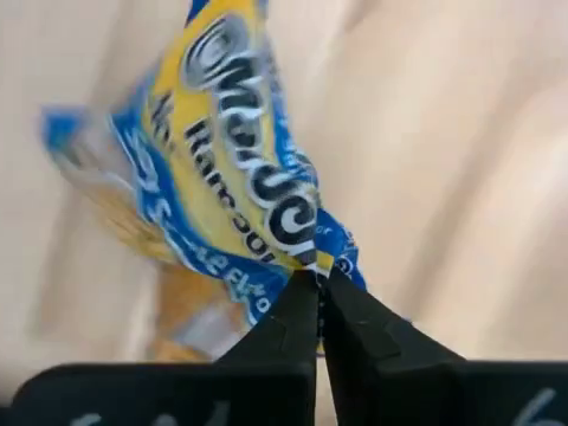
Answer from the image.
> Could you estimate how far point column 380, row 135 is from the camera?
181 millimetres
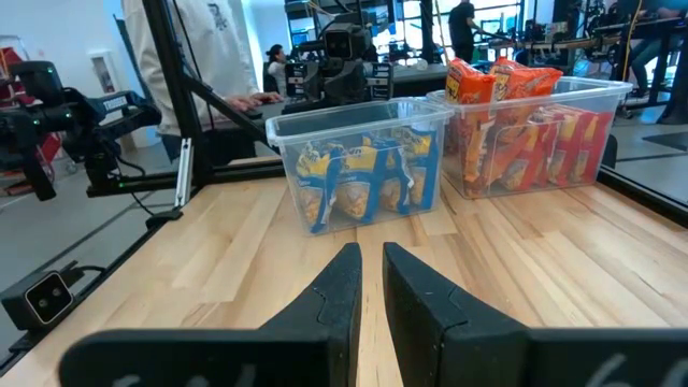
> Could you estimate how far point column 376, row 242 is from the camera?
465 millimetres
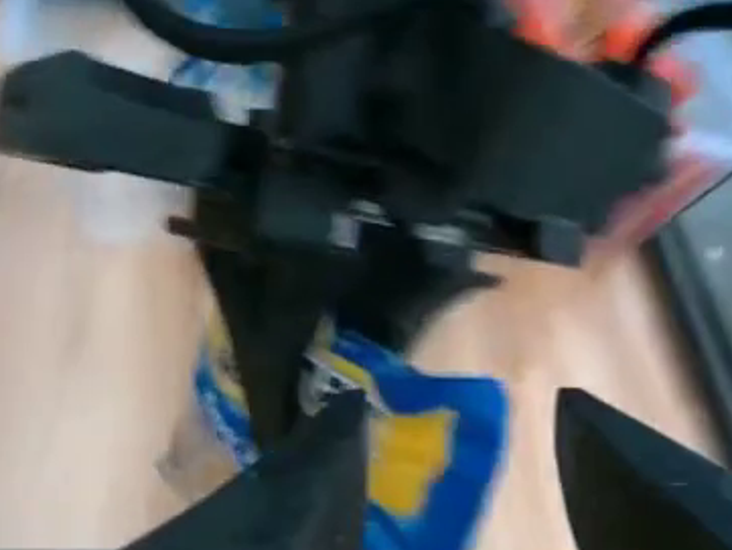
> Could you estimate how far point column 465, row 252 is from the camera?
203 millimetres
